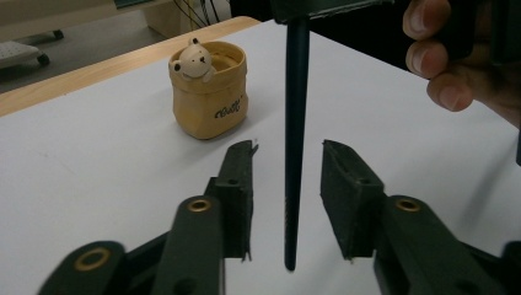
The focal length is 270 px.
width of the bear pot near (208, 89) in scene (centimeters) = 7.2
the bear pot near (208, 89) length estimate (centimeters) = 10.4
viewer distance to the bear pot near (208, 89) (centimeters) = 24.8
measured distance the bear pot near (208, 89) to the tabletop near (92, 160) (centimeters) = 14.0
